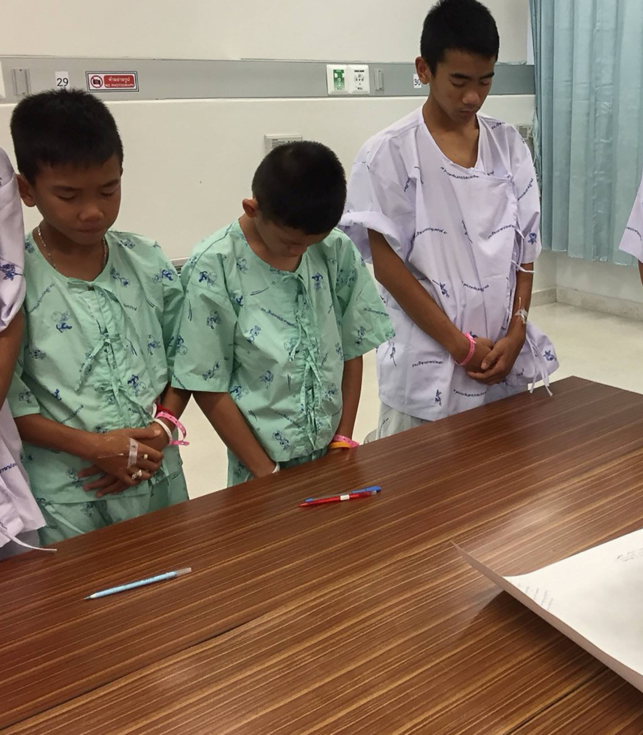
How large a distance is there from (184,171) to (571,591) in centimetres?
280

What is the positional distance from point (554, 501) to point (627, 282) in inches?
143

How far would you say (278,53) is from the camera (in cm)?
340

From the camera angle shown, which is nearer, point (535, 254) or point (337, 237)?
point (337, 237)

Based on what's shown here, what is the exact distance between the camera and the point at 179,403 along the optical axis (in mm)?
1303

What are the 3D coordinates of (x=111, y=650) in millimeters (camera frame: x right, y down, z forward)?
(-223, 301, 793)

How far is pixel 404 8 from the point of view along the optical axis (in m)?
3.76

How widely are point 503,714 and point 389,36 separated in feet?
11.9

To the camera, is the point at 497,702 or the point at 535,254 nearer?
the point at 497,702

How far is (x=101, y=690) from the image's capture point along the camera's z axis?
2.41 feet

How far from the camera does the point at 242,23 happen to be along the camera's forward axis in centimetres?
328

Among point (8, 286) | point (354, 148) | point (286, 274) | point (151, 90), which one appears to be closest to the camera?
point (8, 286)

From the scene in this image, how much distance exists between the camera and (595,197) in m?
4.15

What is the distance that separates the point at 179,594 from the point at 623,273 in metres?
4.02

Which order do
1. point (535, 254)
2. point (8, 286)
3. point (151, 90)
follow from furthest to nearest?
point (151, 90) > point (535, 254) > point (8, 286)

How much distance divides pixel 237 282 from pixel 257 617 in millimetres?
635

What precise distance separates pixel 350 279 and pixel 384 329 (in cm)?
13

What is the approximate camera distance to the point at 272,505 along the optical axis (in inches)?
43.2

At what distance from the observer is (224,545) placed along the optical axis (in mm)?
990

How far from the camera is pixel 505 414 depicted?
4.64 ft

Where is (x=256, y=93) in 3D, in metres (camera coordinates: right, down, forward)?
(-0.29, -1.23, 3.36)

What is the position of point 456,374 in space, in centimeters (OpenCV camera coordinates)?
(30, 1, 164)

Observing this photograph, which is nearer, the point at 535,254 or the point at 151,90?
the point at 535,254
